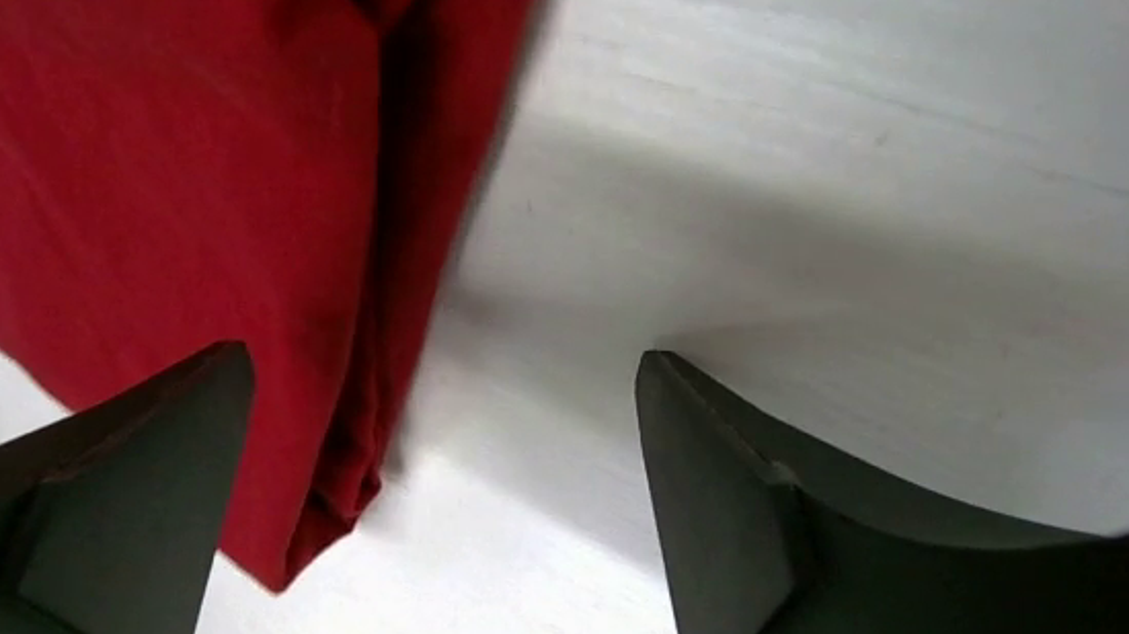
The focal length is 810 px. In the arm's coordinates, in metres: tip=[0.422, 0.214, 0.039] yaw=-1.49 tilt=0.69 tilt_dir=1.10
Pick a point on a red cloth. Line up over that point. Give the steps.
Red cloth: pixel (154, 105)
Where the gripper would land: (514, 312)
Gap right in the image ≈ -0.089 m
Gap up in the image ≈ 0.031 m
Image right, in the arm's axes = (cos(yaw), sin(yaw)) = (cos(-1.49), sin(-1.49)) = (0.081, -0.997)
Image up, in the arm's axes = (-sin(yaw), cos(yaw)) = (0.997, 0.081)
Move = gap right × image right + gap up × image up = -0.089 × (0.081, -0.997) + 0.031 × (0.997, 0.081) = (0.024, 0.091) m
New position = tip + move = (0.422, 0.214) + (0.024, 0.091) = (0.446, 0.305) m
Distance to move = √(0.024² + 0.091²) = 0.094 m
Already lined up (within 0.02 m)? 0.094 ≥ 0.02, so no
